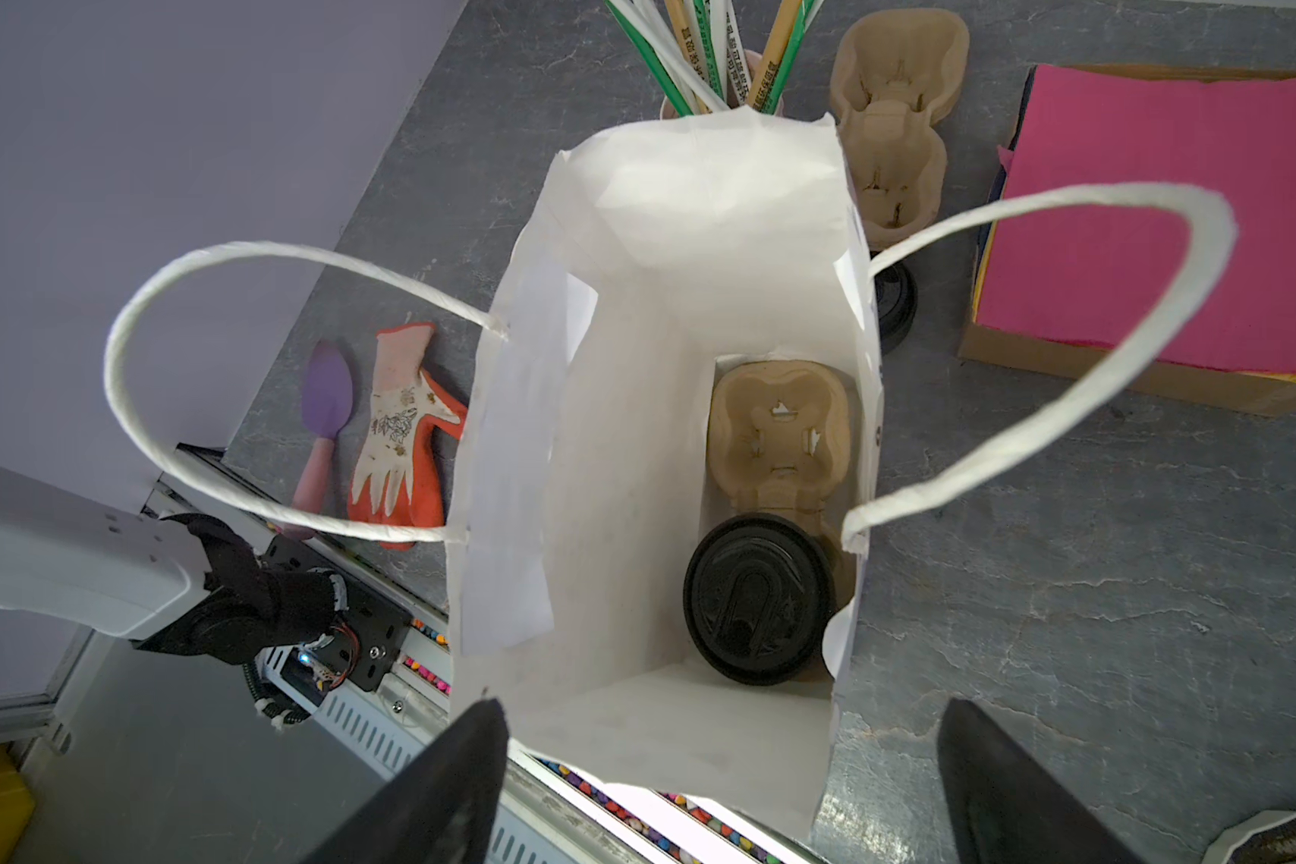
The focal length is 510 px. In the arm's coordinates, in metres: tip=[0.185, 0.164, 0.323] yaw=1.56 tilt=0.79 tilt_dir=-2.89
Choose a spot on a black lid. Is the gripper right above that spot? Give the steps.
Black lid: at (760, 579)
Where the gripper would land: (807, 654)
Gap right in the image: about -0.024 m
Gap up in the image: about 0.037 m
Image right, in the arm's axes = (cos(yaw), sin(yaw)) = (cos(1.56), sin(1.56)) = (0.011, 1.000)
Image up, in the arm's axes = (-sin(yaw), cos(yaw)) = (-1.000, 0.011)
Move = gap right * image right + gap up * image up = -0.024 * (0.011, 1.000) + 0.037 * (-1.000, 0.011) = (-0.037, -0.024) m
New position = tip + move = (0.185, 0.164) + (-0.037, -0.024) = (0.148, 0.140) m
Distance to move = sqrt((-0.037)^2 + (-0.024)^2) = 0.044 m
Lined up (within 0.02 m)? 0.044 >= 0.02, so no
